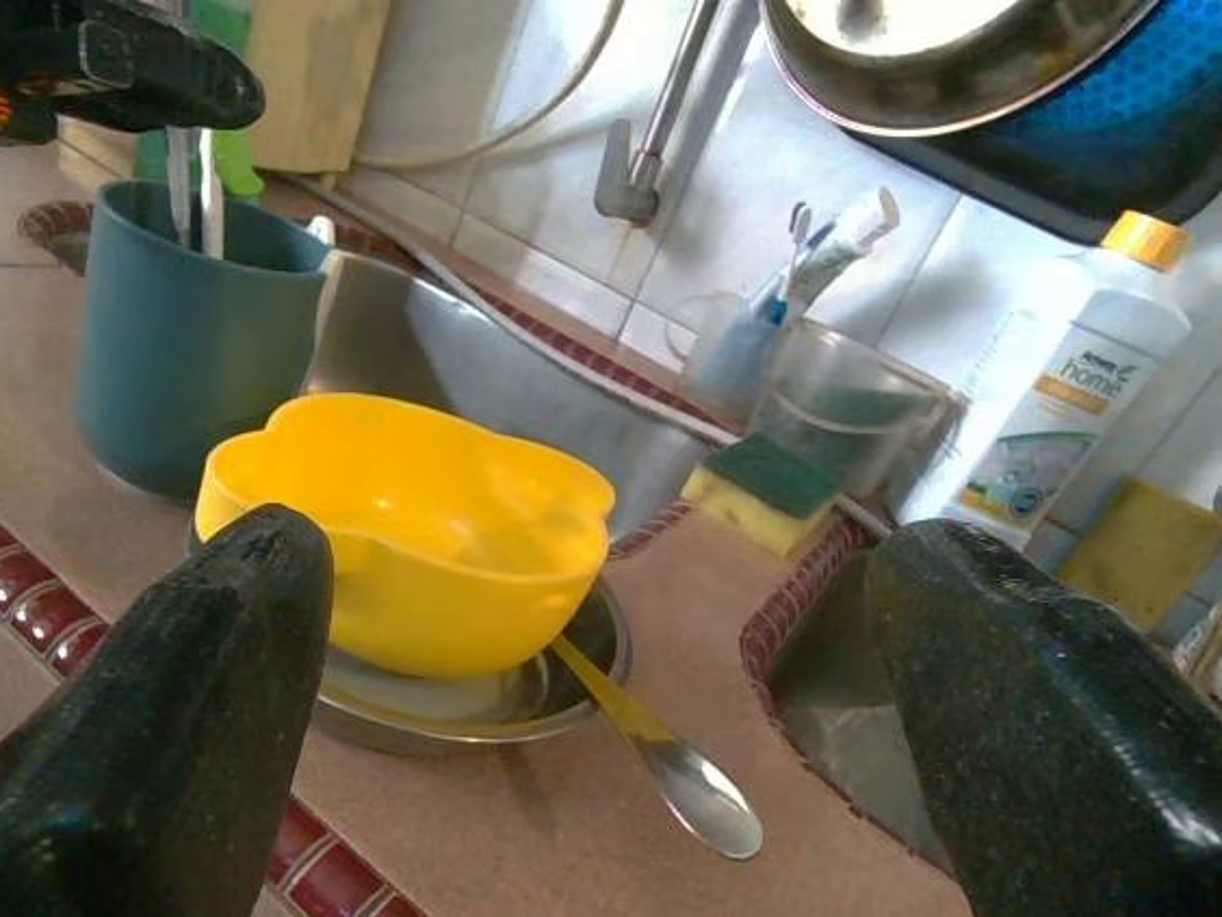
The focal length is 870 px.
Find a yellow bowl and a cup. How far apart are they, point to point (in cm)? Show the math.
Yellow bowl: at (469, 536), depth ≈ 31.1 cm
Cup: at (193, 341), depth ≈ 27.3 cm
Gap in the image plane ≈ 10.5 cm
Depth gap = 31.1 − 27.3 = 3.8 cm
Total distance = √(gap in the image plane² + depth gap²) = √(10.5² + 3.8²) = 11.2 cm
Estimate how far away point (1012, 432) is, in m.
0.53
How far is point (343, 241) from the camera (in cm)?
74.3
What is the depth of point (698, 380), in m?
0.67
